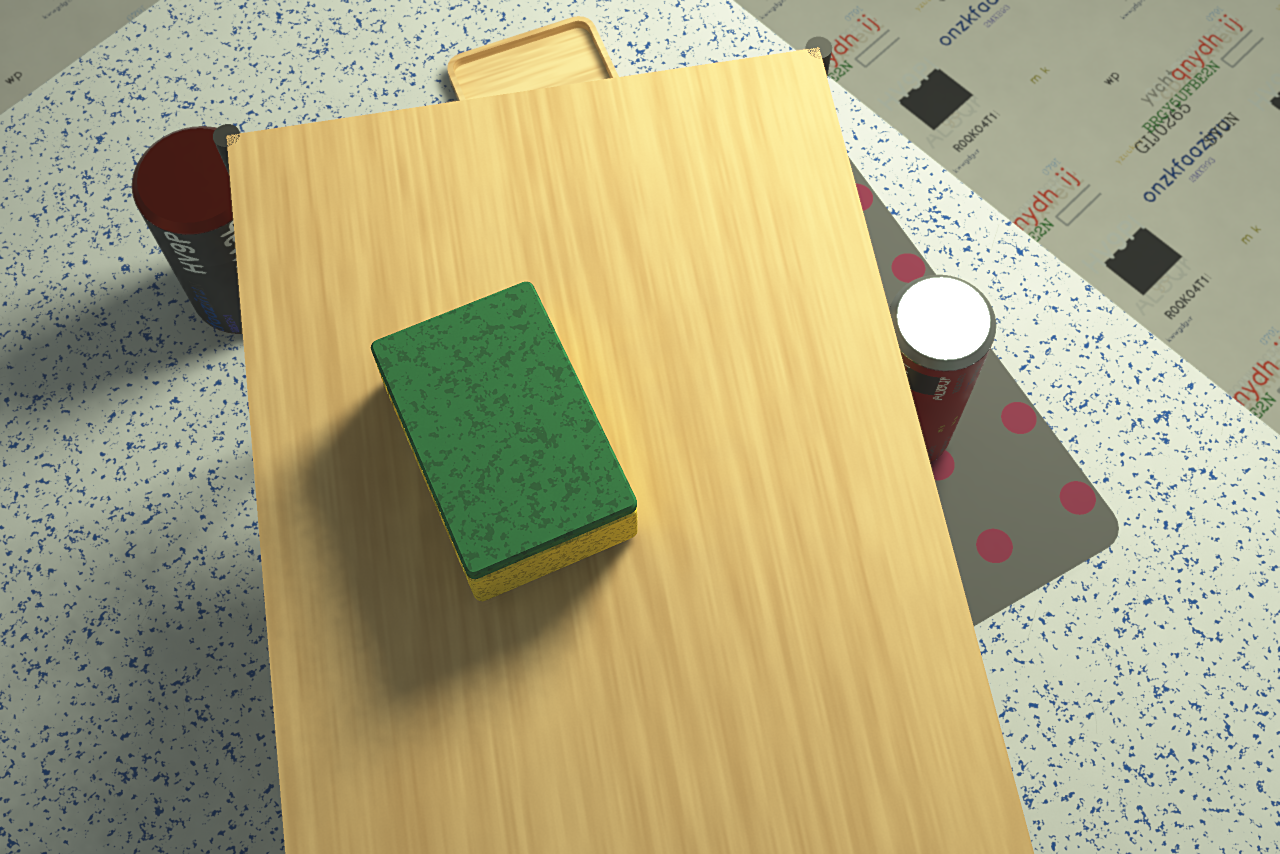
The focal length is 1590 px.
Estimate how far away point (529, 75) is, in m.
0.994
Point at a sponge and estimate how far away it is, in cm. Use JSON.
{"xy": [506, 440], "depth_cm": 56.0}
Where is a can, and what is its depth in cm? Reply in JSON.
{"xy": [942, 349], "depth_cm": 77.0}
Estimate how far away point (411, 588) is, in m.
0.572
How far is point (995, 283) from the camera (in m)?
0.937
